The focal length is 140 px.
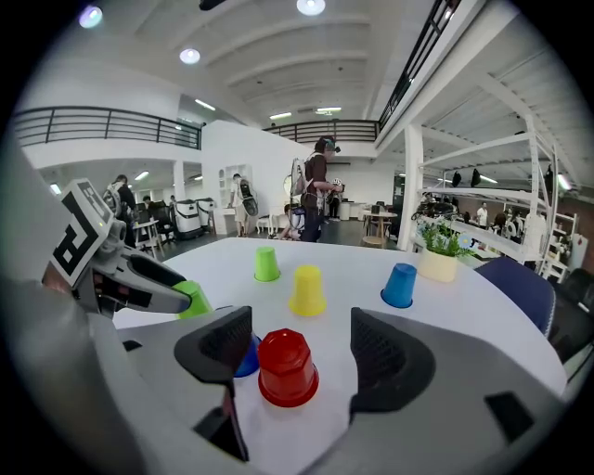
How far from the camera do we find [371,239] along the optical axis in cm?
224.7

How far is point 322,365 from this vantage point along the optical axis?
153 millimetres

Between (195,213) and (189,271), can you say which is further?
(195,213)

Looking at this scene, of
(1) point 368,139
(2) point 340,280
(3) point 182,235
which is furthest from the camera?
(1) point 368,139

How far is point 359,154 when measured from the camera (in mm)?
4227

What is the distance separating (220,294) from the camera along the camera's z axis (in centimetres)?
29.4

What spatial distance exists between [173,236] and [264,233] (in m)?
2.889

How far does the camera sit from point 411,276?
0.743 feet

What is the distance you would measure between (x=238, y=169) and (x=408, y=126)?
13.835ft

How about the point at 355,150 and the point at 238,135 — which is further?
the point at 355,150

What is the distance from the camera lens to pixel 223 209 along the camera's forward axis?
370.4 centimetres

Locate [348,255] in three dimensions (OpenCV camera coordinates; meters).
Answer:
(0.180, 0.064, 0.512)

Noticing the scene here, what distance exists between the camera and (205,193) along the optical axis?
13.699 feet

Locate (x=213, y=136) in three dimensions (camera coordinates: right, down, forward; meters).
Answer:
(-2.860, -3.370, 3.617)

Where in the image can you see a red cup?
(288, 366)

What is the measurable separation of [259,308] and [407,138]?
3.297 m

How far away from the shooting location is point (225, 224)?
3.803 meters

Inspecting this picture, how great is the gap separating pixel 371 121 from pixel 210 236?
6.670 meters
